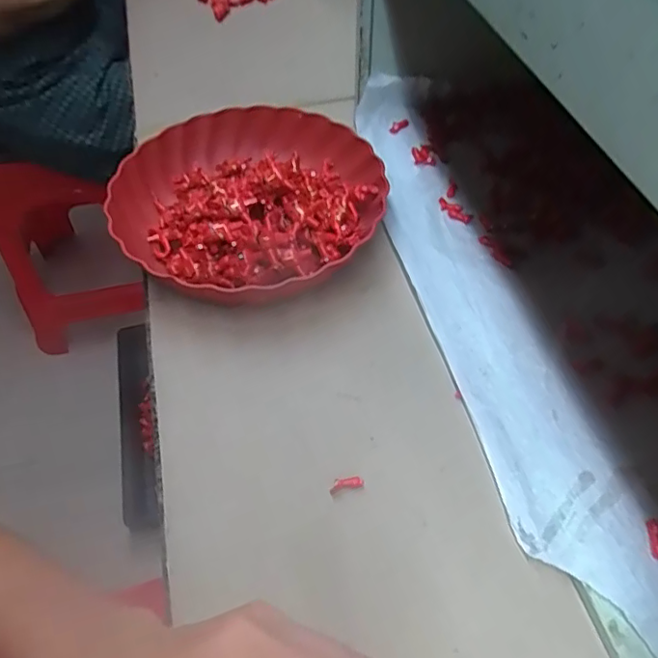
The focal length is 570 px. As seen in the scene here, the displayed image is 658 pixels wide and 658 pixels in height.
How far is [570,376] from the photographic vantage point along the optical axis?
42.1 centimetres

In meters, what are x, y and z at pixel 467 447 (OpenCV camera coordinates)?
(0.098, 0.084, 0.405)

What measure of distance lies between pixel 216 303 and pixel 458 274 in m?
0.201

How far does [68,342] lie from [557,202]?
115.2cm

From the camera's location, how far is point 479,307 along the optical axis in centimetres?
45.6

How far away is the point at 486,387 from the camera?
421 mm

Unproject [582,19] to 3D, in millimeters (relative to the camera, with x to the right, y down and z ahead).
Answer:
(108, -132, 243)

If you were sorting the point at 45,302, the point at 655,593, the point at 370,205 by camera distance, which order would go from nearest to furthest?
the point at 655,593
the point at 370,205
the point at 45,302

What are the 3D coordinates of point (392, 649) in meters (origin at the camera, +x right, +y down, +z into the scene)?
(0.037, 0.189, 0.335)

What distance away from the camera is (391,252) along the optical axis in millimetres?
495

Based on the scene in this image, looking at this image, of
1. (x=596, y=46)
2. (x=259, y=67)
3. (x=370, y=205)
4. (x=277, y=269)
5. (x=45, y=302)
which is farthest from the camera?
(x=45, y=302)

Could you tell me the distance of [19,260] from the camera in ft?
3.944

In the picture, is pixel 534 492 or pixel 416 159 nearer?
pixel 534 492

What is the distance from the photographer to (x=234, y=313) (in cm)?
48.0

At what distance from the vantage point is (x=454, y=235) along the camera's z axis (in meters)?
0.505

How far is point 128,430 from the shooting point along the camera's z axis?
1161 millimetres

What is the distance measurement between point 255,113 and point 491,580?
1.514 feet

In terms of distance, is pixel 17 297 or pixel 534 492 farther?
pixel 17 297

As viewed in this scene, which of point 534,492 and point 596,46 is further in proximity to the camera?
point 534,492

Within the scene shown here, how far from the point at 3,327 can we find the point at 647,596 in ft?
4.713

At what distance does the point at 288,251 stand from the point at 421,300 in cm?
11.5

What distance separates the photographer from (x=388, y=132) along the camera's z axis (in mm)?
584

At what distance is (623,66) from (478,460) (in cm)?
26.1
